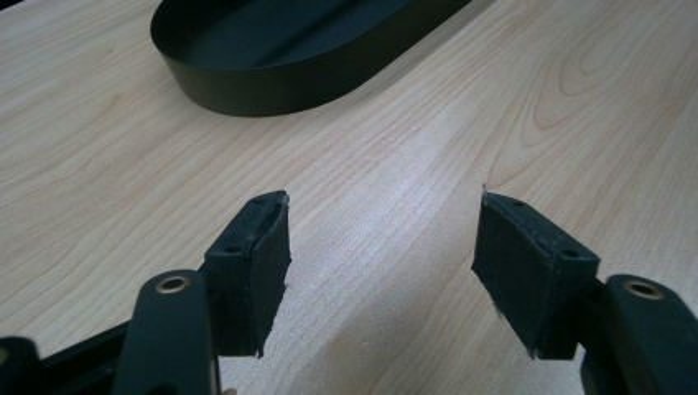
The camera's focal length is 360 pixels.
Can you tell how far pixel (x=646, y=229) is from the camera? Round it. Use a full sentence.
Seen from the camera, pixel (x=646, y=229) lies at a depth of 5 inches.
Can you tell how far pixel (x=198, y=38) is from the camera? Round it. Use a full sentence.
Seen from the camera, pixel (x=198, y=38) lies at a depth of 10 inches.
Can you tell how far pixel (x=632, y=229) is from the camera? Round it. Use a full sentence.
Seen from the camera, pixel (x=632, y=229) lies at a depth of 5 inches.
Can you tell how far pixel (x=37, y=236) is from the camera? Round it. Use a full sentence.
Seen from the camera, pixel (x=37, y=236) lies at a depth of 7 inches.
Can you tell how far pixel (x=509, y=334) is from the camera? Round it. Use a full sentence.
Seen from the camera, pixel (x=509, y=334) lies at a depth of 5 inches.
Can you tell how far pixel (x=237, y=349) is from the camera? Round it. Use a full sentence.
Seen from the camera, pixel (x=237, y=349) lies at a depth of 3 inches.
